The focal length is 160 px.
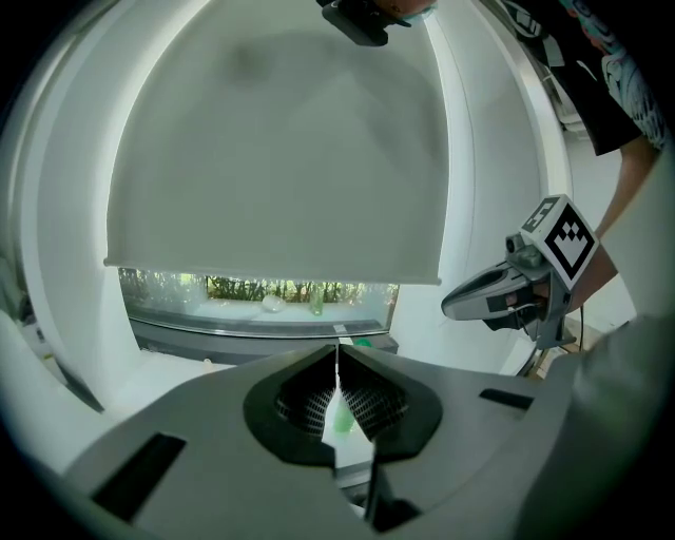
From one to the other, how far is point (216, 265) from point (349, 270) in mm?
230

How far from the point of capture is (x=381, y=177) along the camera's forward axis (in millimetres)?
267

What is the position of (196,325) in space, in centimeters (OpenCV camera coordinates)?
(-47.0, 18.7, 41.3)

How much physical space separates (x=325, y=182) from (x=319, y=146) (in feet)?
0.221

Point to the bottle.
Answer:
(345, 417)

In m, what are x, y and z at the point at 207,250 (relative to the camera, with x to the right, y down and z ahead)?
(-0.217, -0.032, 0.221)

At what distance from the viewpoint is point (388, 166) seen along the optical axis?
265 millimetres

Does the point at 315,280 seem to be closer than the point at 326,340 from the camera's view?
Yes

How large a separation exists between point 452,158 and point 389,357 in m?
0.489

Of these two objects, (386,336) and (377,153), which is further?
(386,336)

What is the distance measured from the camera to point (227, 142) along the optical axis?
0.190m

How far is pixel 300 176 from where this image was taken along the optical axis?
0.770 ft

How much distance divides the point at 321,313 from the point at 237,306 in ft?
0.957

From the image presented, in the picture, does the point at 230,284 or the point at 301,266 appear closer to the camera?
the point at 301,266

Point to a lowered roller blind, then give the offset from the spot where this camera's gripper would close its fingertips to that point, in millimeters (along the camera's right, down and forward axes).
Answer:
(275,159), offset (-108, -231, 109)

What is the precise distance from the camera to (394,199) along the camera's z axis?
0.283 meters

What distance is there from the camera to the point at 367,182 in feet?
0.864

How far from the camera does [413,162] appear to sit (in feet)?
0.904

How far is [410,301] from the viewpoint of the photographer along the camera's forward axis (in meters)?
0.507
